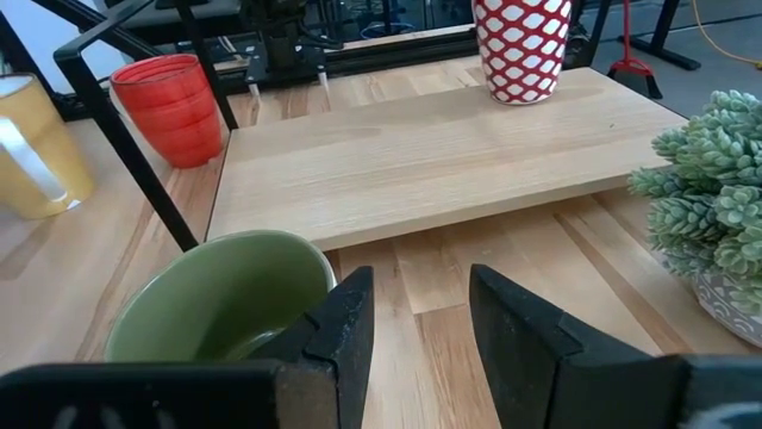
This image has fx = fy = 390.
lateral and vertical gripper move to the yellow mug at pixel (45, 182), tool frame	Left 32.9cm, then down 4.0cm
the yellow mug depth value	35.6cm
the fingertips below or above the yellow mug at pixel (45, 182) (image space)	Below
